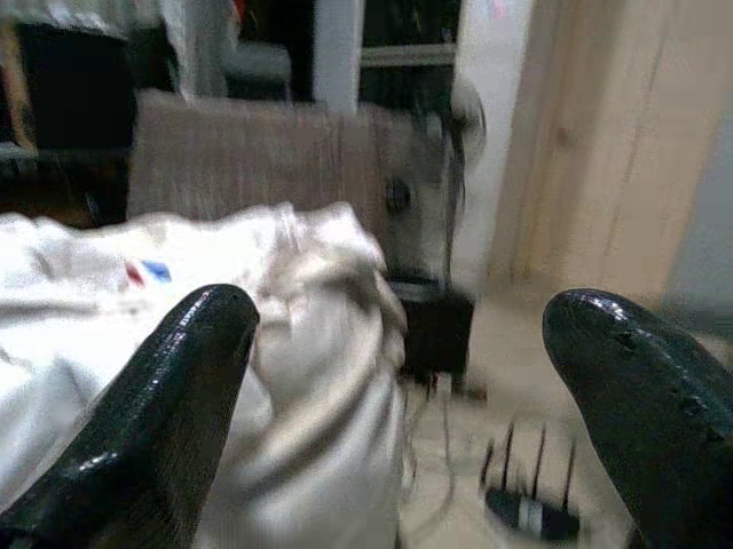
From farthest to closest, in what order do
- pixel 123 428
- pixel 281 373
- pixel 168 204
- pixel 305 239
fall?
1. pixel 168 204
2. pixel 305 239
3. pixel 281 373
4. pixel 123 428

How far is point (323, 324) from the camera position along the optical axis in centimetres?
34.0

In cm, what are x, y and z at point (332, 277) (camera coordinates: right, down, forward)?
(-2.6, 0.6, 37.1)

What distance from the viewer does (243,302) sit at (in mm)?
100

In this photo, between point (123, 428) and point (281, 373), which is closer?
point (123, 428)

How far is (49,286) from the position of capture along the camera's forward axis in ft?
1.151

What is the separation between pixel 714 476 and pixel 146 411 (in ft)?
0.246

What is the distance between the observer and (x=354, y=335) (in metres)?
0.371

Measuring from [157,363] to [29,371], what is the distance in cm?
22.3

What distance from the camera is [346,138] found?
0.681 meters

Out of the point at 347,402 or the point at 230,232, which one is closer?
the point at 347,402

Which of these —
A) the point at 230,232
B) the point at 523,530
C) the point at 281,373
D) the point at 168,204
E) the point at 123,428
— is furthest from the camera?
the point at 523,530

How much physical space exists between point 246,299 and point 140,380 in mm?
39

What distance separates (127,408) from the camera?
0.061m

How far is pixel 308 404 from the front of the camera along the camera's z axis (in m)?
0.314

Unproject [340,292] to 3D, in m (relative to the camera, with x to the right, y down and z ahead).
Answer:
(-0.021, 0.018, 0.382)

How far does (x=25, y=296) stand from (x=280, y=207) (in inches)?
15.18

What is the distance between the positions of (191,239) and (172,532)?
497mm

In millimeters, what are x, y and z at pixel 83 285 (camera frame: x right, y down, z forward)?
(-230, 12, 377)

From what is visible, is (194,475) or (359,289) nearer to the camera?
(194,475)

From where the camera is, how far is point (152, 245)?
0.534 m

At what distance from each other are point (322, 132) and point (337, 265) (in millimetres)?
376

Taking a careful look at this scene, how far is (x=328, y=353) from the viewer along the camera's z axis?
336 mm
